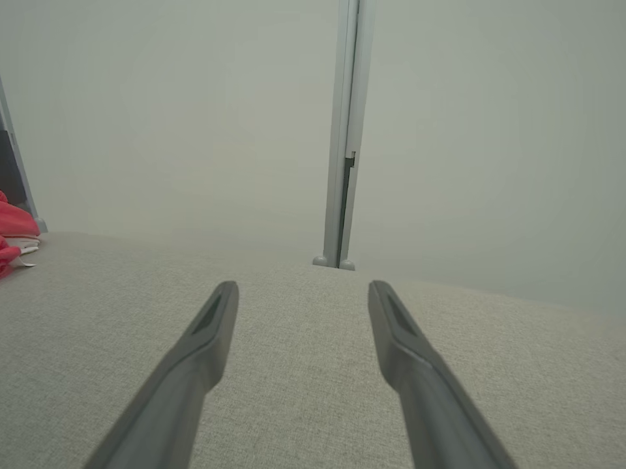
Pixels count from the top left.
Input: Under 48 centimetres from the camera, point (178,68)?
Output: Nope
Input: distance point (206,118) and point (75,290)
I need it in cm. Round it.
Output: 55 centimetres
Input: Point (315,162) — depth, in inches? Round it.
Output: 30 inches
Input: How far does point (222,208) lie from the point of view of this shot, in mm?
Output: 850 millimetres
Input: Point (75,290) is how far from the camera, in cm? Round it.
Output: 35 centimetres
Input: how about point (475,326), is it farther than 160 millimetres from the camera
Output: Yep
